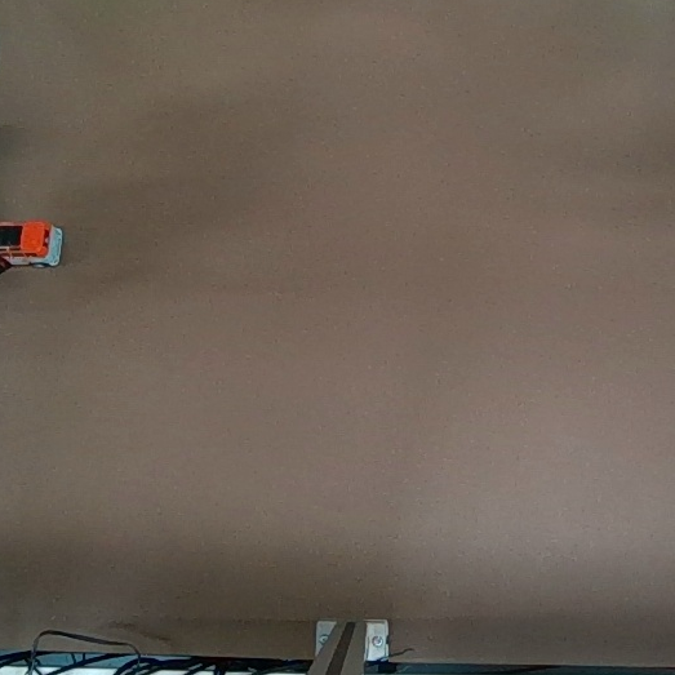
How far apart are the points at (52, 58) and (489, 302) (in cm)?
70.7
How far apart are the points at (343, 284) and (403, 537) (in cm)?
32.2
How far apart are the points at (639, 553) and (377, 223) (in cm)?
51.6
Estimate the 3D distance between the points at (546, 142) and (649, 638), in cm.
63.2
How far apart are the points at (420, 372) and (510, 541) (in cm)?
22.7
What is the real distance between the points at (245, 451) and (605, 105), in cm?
67.8
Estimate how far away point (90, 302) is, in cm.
109.0
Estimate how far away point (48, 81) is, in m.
1.192
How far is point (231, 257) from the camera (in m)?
1.107
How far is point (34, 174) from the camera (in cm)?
114.6
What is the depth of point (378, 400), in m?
1.047
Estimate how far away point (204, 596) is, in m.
0.975
